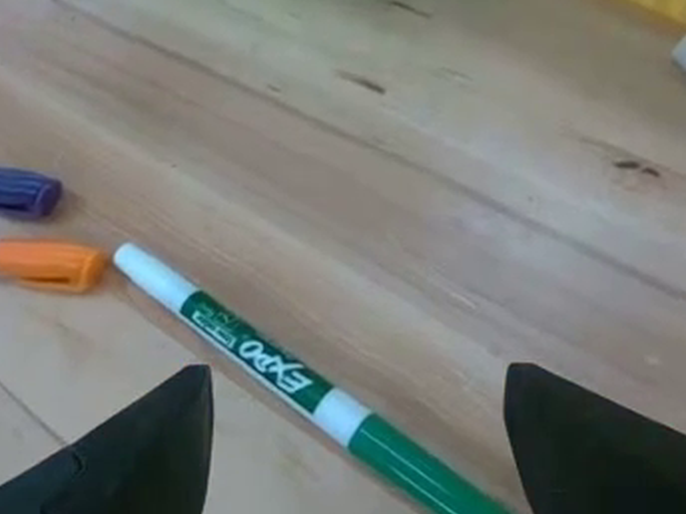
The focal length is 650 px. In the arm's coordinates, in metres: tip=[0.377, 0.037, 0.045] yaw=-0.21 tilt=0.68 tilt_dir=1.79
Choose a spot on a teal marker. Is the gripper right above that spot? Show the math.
Teal marker: at (371, 439)
Going straight down, the gripper lands at: (412, 401)
Offset right in the image ~ -0.009 m
Offset up in the image ~ -0.010 m
Image right, in the arm's axes = (cos(yaw), sin(yaw)) = (cos(-0.21), sin(-0.21)) = (0.978, -0.208)
Image up, in the arm's axes = (-sin(yaw), cos(yaw)) = (0.208, 0.978)
Move = offset right * image right + offset up * image up = -0.009 * (0.978, -0.208) + (-0.010) * (0.208, 0.978) = (-0.011, -0.008) m
New position = tip + move = (0.377, 0.037) + (-0.011, -0.008) = (0.366, 0.029) m
Length of the move = sqrt((-0.011)**2 + (-0.008)**2) = 0.014 m
Lined up (within 0.02 m)? 0.014 < 0.02, so yes
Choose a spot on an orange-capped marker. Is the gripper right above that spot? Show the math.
Orange-capped marker: at (48, 263)
Going straight down, the gripper lands at: (412, 401)
Offset right in the image ~ -0.109 m
Offset up in the image ~ 0.042 m
Image right, in the arm's axes = (cos(yaw), sin(yaw)) = (cos(-0.21), sin(-0.21)) = (0.978, -0.208)
Image up, in the arm's axes = (-sin(yaw), cos(yaw)) = (0.208, 0.978)
Move = offset right * image right + offset up * image up = -0.109 * (0.978, -0.208) + 0.042 * (0.208, 0.978) = (-0.098, 0.064) m
New position = tip + move = (0.377, 0.037) + (-0.098, 0.064) = (0.279, 0.101) m
Length of the move = sqrt((-0.098)**2 + 0.064**2) = 0.117 m
Lined up (within 0.02 m)? 0.117 >= 0.02, so no
